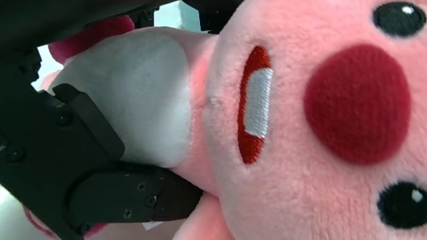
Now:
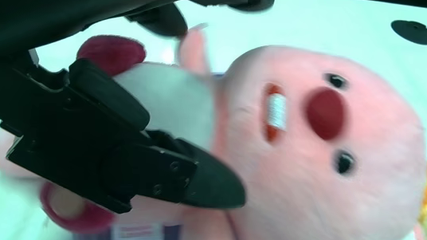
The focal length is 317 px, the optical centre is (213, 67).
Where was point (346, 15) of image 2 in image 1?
out of view
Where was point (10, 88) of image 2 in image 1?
on the gripper
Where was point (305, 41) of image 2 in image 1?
out of view
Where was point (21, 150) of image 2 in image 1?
on the gripper
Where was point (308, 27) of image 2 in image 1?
out of view
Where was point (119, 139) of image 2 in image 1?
on the gripper
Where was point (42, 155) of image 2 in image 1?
on the gripper
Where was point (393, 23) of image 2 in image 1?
out of view
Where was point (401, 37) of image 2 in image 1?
out of view
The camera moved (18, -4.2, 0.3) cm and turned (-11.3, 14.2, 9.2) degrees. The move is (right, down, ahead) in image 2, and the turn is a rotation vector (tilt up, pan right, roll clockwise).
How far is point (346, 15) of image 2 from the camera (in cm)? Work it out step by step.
Match in image 1: out of view, so can't triangulate
Estimated depth ≈ 44.8 cm
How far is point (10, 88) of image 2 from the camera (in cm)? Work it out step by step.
Match in image 1: it moves with the camera, so can't triangulate
Estimated depth ≈ 7.3 cm
